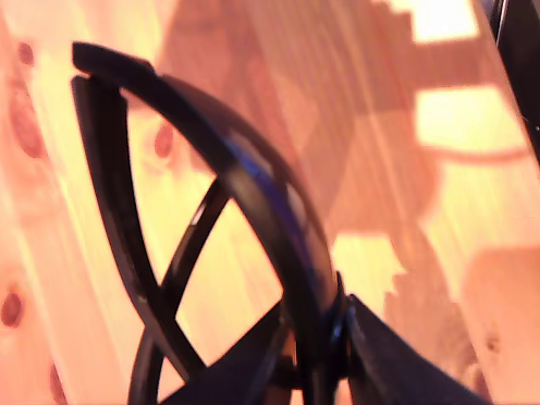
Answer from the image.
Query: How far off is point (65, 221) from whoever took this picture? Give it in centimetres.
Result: about 28.0 cm
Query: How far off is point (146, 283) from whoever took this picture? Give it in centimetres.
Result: about 12.6 cm
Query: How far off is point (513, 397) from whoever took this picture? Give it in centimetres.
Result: about 18.3 cm
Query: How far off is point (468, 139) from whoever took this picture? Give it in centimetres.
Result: about 18.1 cm
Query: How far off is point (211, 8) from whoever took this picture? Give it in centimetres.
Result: about 22.4 cm
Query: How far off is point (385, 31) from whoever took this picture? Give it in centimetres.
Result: about 19.0 cm
